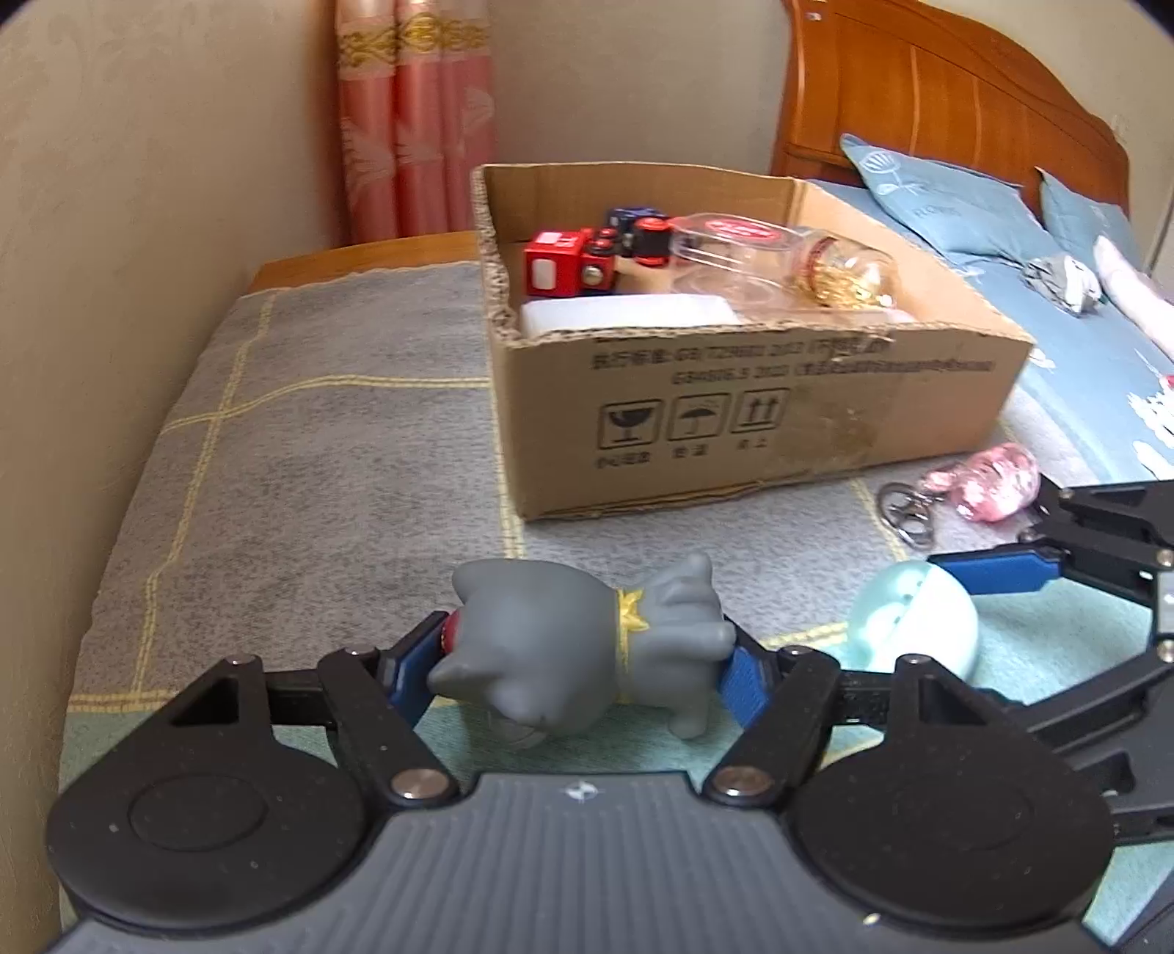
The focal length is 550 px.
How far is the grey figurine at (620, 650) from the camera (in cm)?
12.5
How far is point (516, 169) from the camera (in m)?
0.317
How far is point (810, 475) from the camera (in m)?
0.219
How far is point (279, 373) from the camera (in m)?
0.258
